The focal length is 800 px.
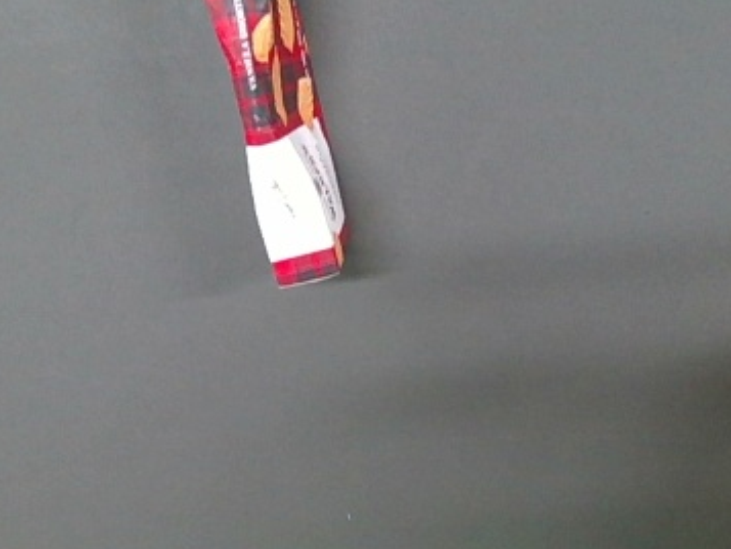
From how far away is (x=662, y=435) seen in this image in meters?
0.64

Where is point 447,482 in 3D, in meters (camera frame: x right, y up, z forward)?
(0.068, -0.174, 0.649)

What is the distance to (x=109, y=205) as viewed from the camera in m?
0.58

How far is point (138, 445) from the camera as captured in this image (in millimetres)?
635

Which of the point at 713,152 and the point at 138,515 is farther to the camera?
the point at 138,515

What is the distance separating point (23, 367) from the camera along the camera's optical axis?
614 millimetres

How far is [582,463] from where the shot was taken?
64.7 cm

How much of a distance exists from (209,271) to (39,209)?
12.9 centimetres

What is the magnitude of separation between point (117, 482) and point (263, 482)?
0.399 feet

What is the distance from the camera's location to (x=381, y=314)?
608mm

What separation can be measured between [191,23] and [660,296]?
391 mm

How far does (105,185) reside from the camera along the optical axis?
57.7 centimetres

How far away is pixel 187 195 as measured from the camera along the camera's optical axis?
581mm

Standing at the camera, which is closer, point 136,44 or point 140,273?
point 136,44

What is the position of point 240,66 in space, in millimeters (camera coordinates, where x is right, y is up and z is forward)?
(-70, 114, 455)

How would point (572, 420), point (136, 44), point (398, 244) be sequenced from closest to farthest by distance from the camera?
point (136, 44) < point (398, 244) < point (572, 420)

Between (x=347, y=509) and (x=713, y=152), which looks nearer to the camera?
(x=713, y=152)

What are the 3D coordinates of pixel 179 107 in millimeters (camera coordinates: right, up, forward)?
(-129, 114, 564)

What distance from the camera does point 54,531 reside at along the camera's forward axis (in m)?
0.66

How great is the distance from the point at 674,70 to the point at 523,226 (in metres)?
0.14

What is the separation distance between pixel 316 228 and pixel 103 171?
0.641 ft

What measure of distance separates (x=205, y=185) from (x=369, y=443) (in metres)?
0.24

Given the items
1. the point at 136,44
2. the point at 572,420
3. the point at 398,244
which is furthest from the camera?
the point at 572,420
